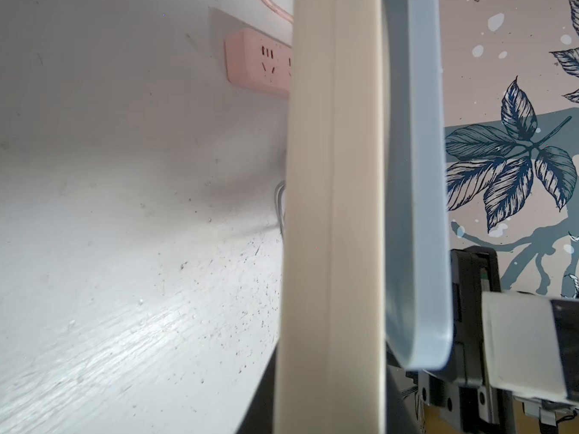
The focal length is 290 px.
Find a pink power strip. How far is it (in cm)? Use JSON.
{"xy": [259, 60], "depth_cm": 27.0}
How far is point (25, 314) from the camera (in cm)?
14.8
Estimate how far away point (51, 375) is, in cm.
15.6
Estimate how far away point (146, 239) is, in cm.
20.1
